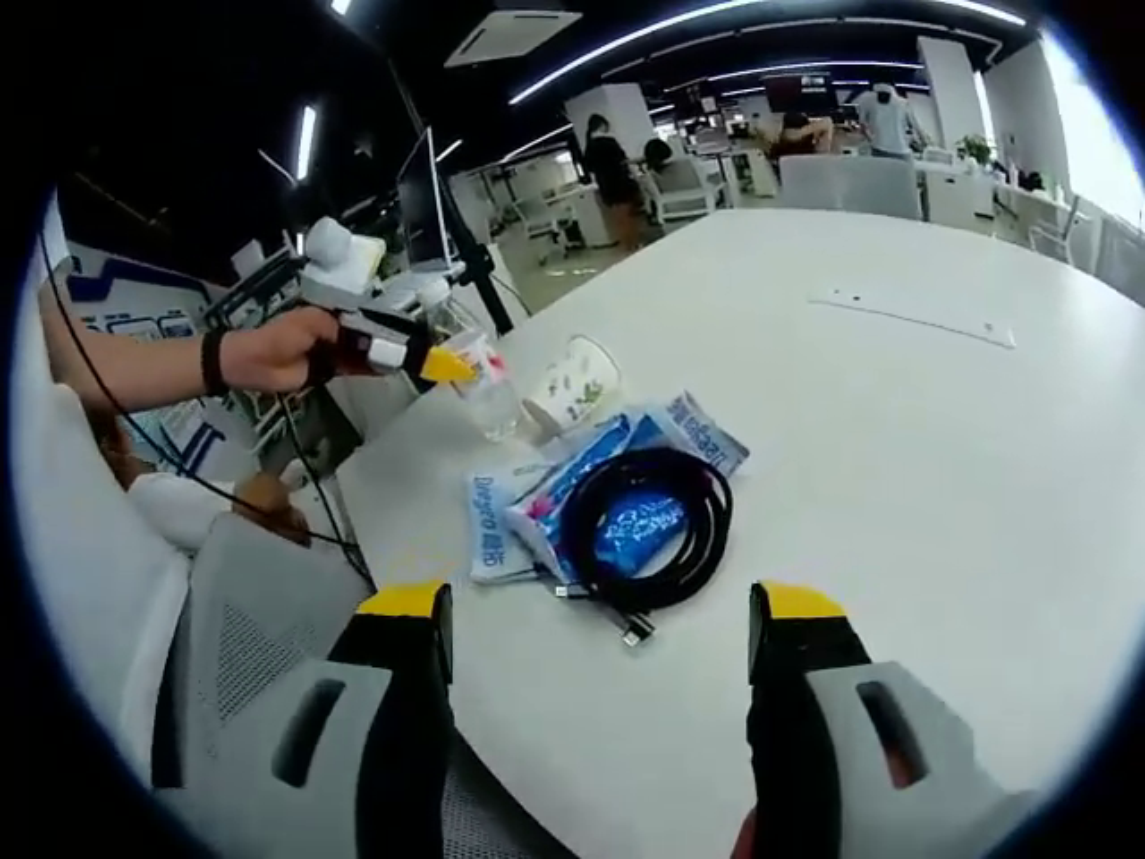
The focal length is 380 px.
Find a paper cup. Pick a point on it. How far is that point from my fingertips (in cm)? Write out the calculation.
Where the fingertips would meet: pixel (621, 573), depth ≈ 12.8 cm
Paper cup: pixel (582, 376), depth ≈ 33.8 cm
Forward = object depth - fingertip depth = 33.8 - 12.8 = 21.0 cm
Right of the fingertips ≈ -1.8 cm
Down from the fingertips ≈ -9.4 cm
Distance = √(forward² + right² + down²) = √(21.0² + (-1.8)² + (-9.4)²) = 23.1 cm
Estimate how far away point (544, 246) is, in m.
4.456
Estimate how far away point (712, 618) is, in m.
0.185
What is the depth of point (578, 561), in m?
0.218
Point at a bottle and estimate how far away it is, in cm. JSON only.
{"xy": [494, 403], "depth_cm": 35.1}
